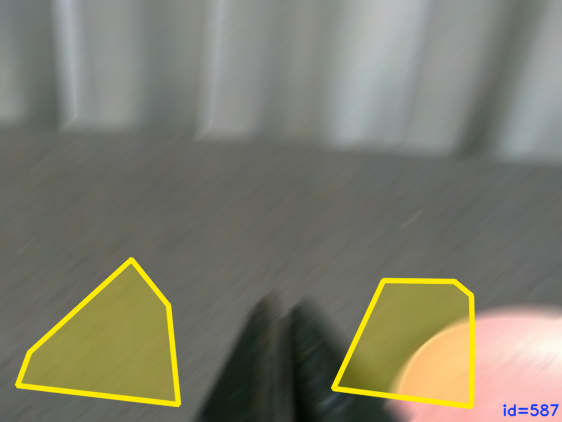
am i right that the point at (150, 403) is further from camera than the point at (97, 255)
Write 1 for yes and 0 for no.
0
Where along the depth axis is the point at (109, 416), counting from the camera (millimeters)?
356 mm.
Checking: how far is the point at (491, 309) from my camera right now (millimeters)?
456 mm.
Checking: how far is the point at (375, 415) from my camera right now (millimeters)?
73 mm.
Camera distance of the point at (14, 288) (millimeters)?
442 mm.
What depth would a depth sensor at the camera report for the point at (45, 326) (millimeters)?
412 mm.
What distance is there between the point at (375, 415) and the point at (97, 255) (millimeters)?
438 mm.
